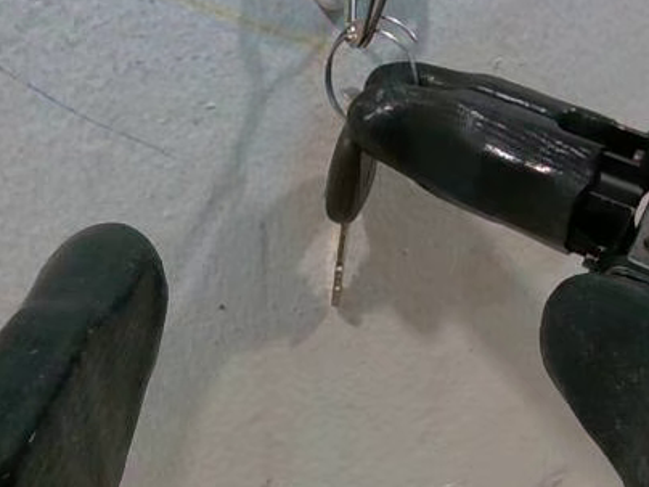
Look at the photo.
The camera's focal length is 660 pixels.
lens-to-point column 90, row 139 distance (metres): 0.186
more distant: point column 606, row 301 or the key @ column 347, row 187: key @ column 347, row 187
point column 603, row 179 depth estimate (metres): 0.151
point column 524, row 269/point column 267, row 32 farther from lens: point column 524, row 269
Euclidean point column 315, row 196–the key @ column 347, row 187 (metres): 0.020
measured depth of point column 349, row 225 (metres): 0.235
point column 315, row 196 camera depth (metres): 0.224
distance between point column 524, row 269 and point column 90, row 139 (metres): 0.187
